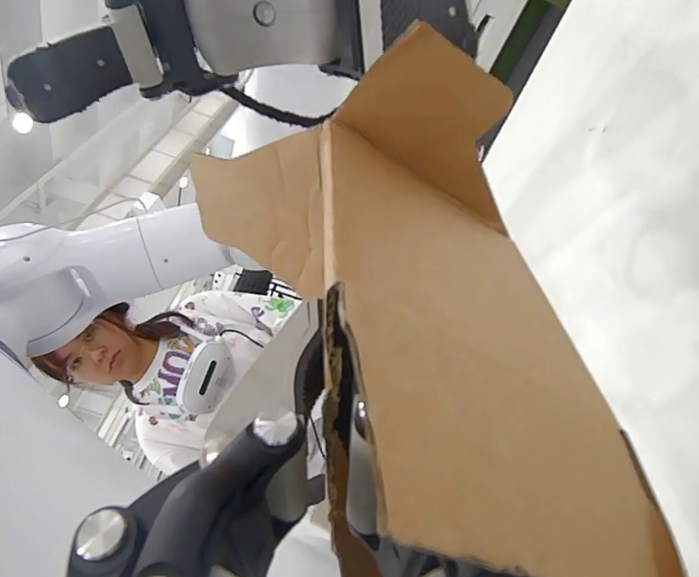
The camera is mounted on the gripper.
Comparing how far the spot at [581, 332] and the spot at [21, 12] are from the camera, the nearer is the spot at [581, 332].
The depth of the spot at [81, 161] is 5.290 m.
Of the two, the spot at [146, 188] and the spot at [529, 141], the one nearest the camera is the spot at [529, 141].
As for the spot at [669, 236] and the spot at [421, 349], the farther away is the spot at [669, 236].
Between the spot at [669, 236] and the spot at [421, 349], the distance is 0.257 m.
